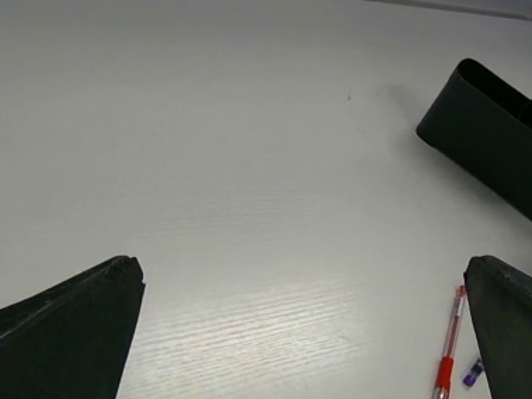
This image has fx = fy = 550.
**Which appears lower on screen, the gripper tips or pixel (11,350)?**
pixel (11,350)

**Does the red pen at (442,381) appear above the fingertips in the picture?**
no

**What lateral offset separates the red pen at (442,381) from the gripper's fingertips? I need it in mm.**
right 108 mm

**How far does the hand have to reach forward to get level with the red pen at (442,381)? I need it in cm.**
approx. 9.8 cm

